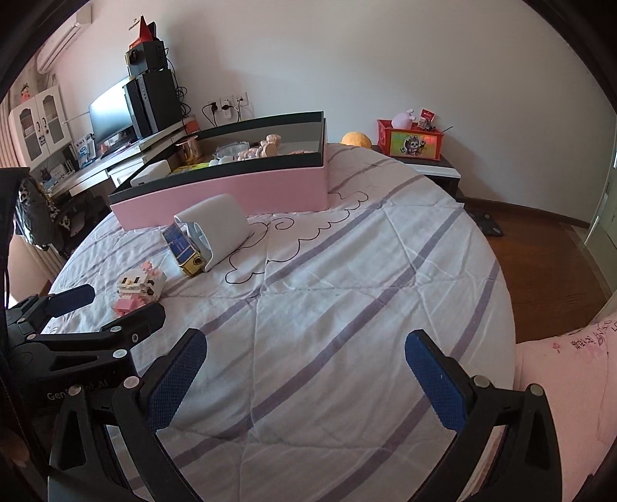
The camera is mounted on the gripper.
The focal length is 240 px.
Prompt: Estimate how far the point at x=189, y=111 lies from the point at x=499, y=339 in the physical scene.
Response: 65.0 inches

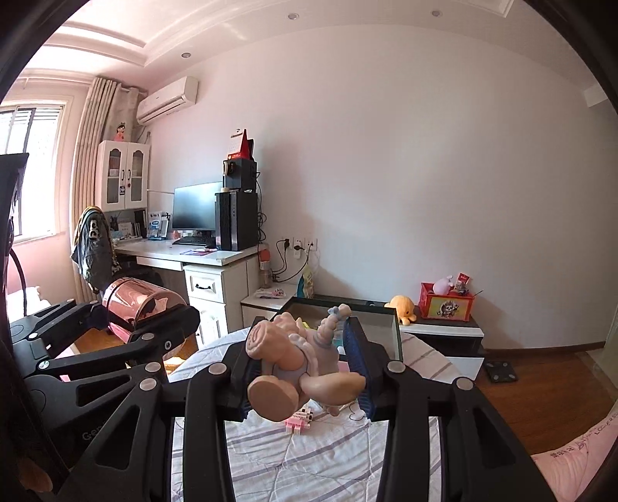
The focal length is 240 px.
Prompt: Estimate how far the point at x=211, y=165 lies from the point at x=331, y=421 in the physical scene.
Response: 76.9 inches

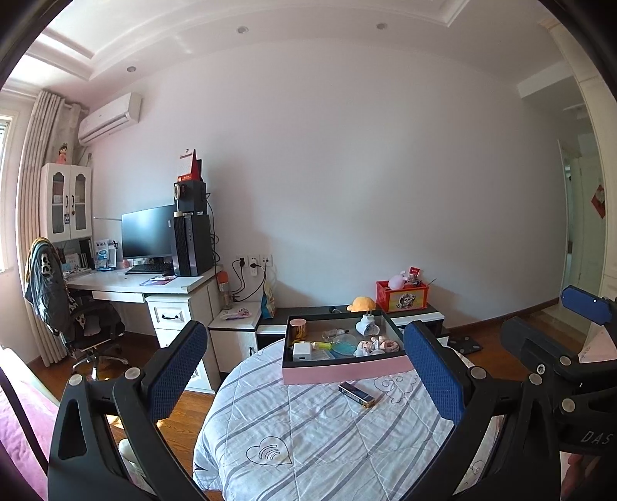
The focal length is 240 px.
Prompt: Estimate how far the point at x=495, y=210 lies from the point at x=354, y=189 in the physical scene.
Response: 52.7 inches

